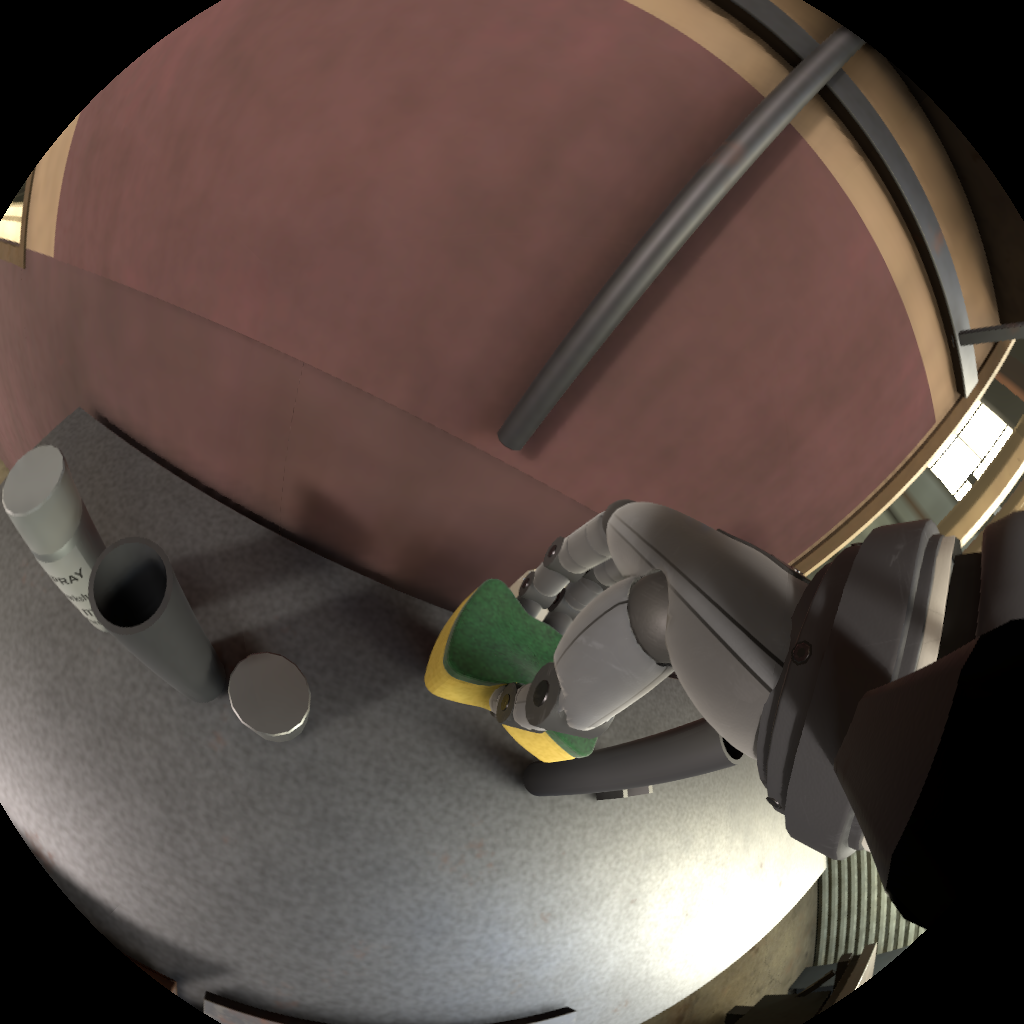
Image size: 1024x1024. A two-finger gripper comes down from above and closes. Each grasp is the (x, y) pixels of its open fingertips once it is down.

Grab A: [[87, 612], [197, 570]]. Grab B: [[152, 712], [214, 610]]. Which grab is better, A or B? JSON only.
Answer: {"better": "A", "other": "slips"}

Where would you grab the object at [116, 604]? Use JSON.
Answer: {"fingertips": [[103, 648], [187, 567]]}

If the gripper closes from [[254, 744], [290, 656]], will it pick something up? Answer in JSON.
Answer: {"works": true}

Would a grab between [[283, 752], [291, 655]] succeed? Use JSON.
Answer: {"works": true}

